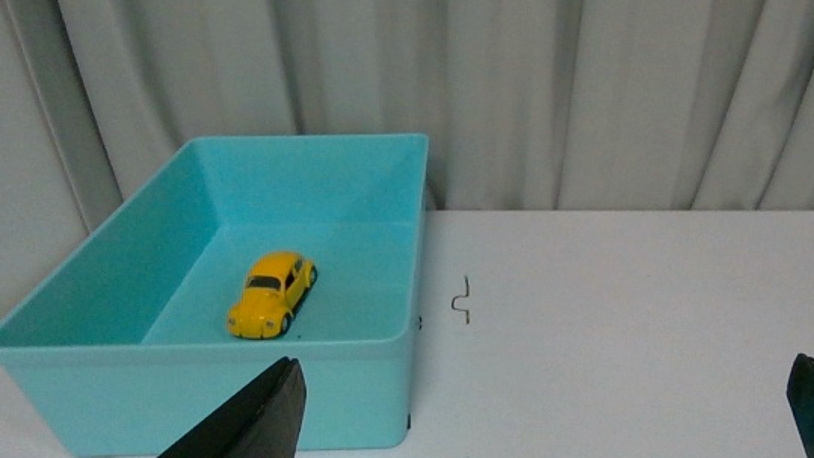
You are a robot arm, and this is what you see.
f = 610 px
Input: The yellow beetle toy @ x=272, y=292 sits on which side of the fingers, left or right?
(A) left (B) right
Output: A
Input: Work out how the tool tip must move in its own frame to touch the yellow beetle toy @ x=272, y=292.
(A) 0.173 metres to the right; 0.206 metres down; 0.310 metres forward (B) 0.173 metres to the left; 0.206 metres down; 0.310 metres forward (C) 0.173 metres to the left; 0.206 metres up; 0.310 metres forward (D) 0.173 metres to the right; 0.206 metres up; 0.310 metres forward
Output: B
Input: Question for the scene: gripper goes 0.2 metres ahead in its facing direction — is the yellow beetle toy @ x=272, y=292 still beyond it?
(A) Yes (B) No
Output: A
